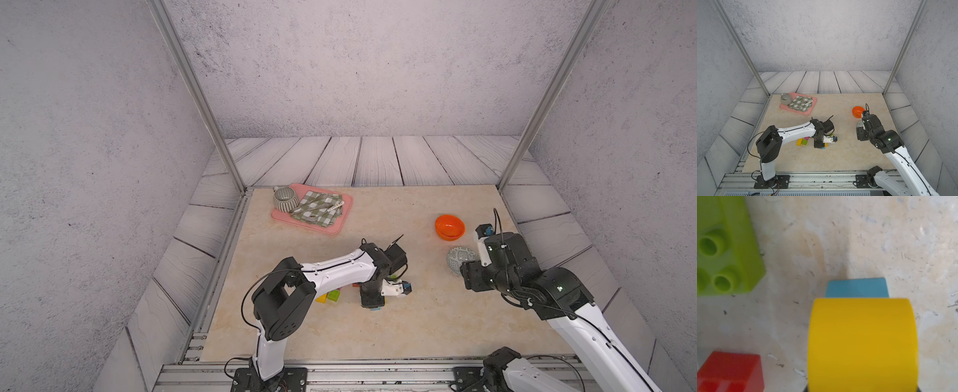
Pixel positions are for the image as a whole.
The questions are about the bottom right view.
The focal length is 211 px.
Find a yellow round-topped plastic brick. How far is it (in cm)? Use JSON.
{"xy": [862, 338], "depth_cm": 6.5}
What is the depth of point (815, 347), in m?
0.06
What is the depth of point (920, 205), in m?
0.10
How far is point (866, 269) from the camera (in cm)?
11.4
